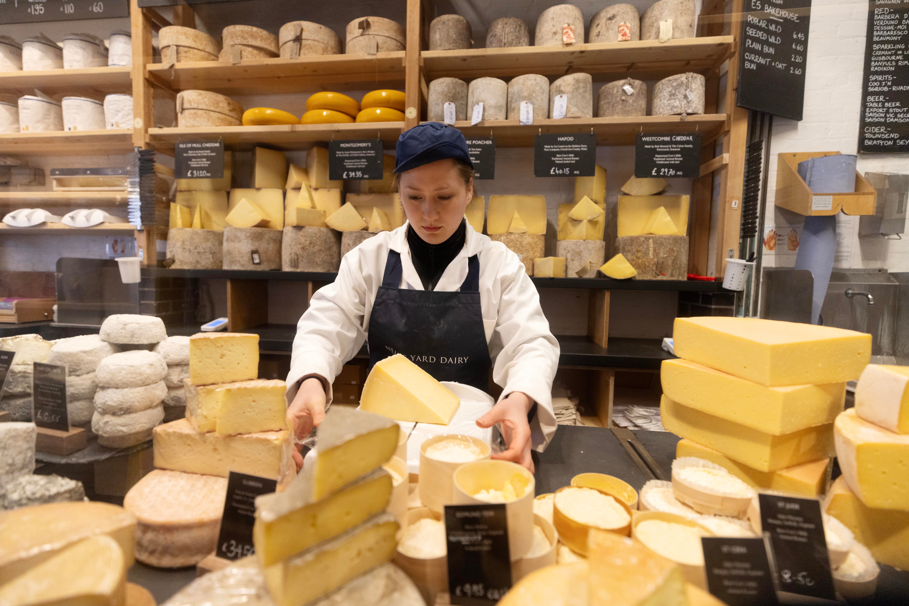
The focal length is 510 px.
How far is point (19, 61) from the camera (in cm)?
169.8
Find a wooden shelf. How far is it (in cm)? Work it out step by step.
Position in the image: (584, 60)
Edge pixels: (423, 65), (731, 52)
Size in pixels = sqrt((731 - 423)^2 + (65 - 52)^2) = 308 px
Actual size: about 118.3 cm
Distance = focal length * actual size / size in pixels = 510 * 118.3 / 308 = 195.9 cm
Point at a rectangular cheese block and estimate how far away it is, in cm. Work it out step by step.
Position in the image: (773, 349)
Edge pixels: (673, 338), (869, 358)
Size in pixels = sqrt((869 - 673)^2 + (358 - 338)^2) = 197 px
Actual size: about 31.2 cm
Distance = focal length * actual size / size in pixels = 510 * 31.2 / 197 = 80.8 cm
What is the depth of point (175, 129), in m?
2.058
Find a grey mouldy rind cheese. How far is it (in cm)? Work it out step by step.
Position in the image: (311, 249)
Edge pixels: (281, 251), (360, 232)
Size in pixels = sqrt((360 - 281)^2 + (251 - 232)^2) = 81 px
Actual size: about 32.8 cm
Distance = focal length * actual size / size in pixels = 510 * 32.8 / 81 = 206.5 cm
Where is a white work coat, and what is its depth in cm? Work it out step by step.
Position in the image: (498, 305)
Edge pixels: (311, 302), (554, 338)
Size in pixels = sqrt((554 - 311)^2 + (338 - 302)^2) = 246 px
Actual size: about 64.7 cm
Distance = focal length * actual size / size in pixels = 510 * 64.7 / 246 = 134.1 cm
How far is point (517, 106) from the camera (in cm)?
193.6
